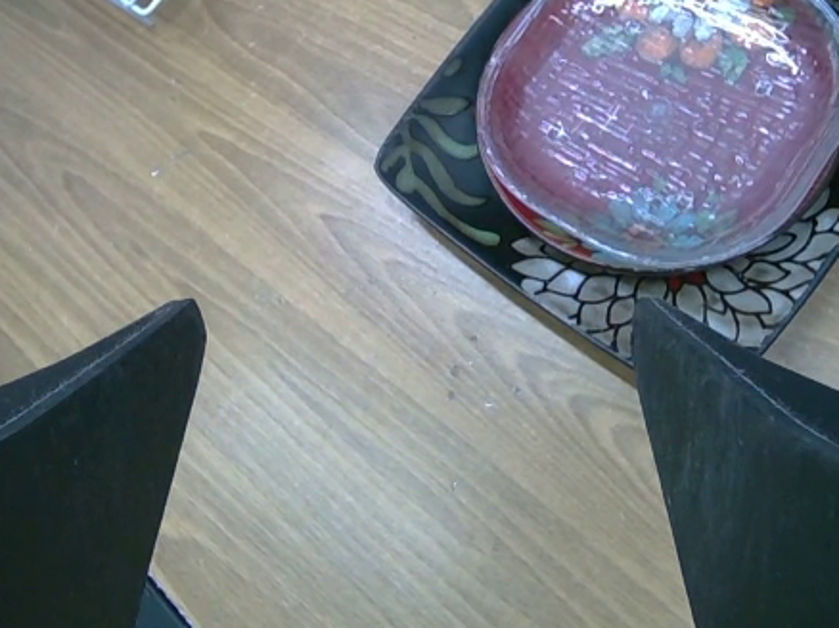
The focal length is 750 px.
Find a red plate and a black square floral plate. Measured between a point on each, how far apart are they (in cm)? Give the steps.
Red plate: pixel (659, 81), depth ≈ 33.4 cm
Black square floral plate: pixel (458, 156), depth ≈ 35.8 cm
Gap in the image plane ≈ 9.4 cm
Depth gap = 35.8 - 33.4 = 2.4 cm
Straight-line distance = √(gap in the image plane² + depth gap²) = √(9.4² + 2.4²) = 9.7 cm
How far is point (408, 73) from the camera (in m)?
0.401
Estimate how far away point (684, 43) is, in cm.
33.7
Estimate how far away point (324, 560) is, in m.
0.330
